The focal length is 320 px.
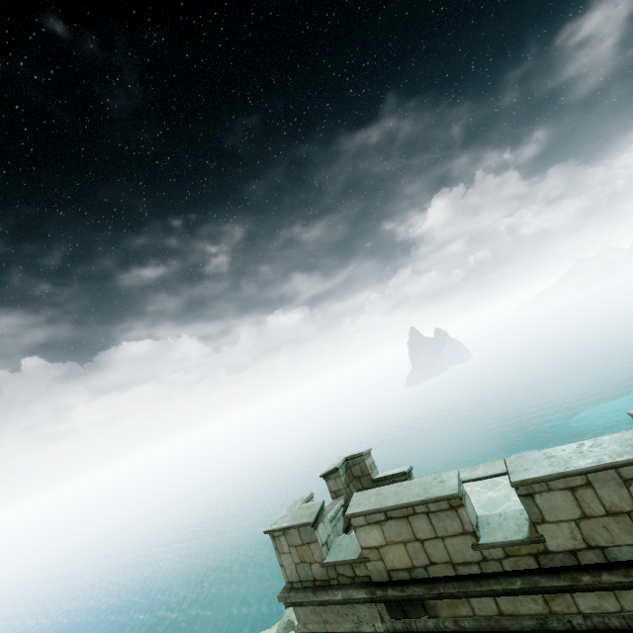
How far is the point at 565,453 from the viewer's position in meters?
4.81

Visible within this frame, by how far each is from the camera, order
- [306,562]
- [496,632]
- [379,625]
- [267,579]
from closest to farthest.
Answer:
1. [496,632]
2. [379,625]
3. [306,562]
4. [267,579]

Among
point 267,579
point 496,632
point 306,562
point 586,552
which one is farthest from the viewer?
point 267,579

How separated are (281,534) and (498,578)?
13.6 feet

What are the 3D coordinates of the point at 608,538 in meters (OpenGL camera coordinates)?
(3.98, -3.02, -4.31)

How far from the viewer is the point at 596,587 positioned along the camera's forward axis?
14.2 feet

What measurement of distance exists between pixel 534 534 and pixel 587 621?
1.17 meters

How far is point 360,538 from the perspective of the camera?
5973 mm

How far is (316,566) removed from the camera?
6438 mm

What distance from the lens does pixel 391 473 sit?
9266 mm

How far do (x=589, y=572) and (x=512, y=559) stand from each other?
92 cm

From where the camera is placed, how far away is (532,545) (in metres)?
4.71

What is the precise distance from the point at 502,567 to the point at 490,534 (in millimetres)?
429

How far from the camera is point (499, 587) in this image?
4789 mm

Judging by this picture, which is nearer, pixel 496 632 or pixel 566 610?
pixel 566 610

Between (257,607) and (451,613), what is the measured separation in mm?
69129

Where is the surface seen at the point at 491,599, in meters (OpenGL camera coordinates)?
(2.74, -4.45, -4.96)

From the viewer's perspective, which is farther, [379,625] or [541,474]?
[379,625]

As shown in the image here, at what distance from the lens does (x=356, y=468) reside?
9.59 m

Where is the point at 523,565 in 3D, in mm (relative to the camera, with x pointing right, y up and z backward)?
(3123, -3749, -4770)

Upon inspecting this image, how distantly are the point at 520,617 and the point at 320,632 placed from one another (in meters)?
3.91

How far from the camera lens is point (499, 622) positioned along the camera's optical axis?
4.90 metres

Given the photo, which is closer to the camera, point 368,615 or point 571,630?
point 571,630
